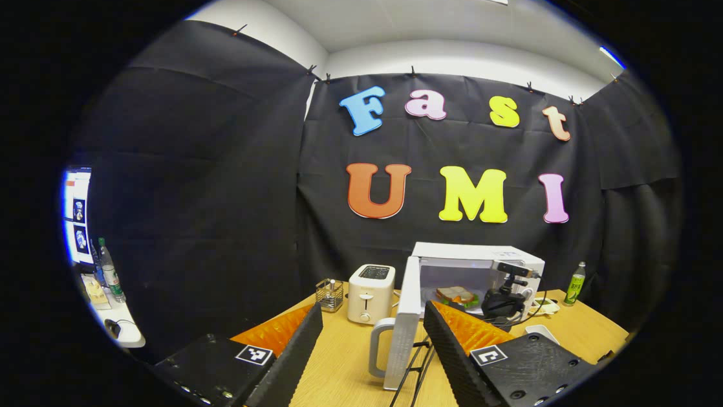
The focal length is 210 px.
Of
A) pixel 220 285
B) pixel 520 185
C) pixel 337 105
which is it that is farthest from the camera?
pixel 337 105

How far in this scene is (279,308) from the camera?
90.8 cm

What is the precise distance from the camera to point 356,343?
1.320 feet

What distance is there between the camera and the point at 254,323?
30.04 inches

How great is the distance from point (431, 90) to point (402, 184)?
2.209 ft

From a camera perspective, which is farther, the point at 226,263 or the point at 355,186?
the point at 355,186

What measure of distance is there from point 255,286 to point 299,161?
77.7 cm

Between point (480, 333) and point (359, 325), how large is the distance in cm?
52.7

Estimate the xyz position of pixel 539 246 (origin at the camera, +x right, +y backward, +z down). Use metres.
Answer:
(0.880, -0.726, 0.227)

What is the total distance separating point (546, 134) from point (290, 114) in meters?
1.458

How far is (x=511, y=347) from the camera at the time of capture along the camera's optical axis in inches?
2.03

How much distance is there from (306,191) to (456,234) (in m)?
0.786

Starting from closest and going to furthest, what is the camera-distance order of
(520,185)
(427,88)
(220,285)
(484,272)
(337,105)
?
1. (484,272)
2. (220,285)
3. (520,185)
4. (427,88)
5. (337,105)

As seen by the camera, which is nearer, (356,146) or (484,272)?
(484,272)

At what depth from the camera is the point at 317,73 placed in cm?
116.9

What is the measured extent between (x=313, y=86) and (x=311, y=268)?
1286 mm

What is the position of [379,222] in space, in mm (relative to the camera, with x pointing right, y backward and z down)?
(87, -974, 101)

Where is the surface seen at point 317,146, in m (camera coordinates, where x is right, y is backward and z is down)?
(-0.246, -1.096, -0.360)

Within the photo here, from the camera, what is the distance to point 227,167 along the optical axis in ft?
2.454

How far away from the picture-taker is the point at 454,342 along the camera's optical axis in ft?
0.247

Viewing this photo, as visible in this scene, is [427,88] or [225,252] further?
[427,88]

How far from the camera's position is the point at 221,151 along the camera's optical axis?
0.712m

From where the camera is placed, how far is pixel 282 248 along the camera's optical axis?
982 millimetres
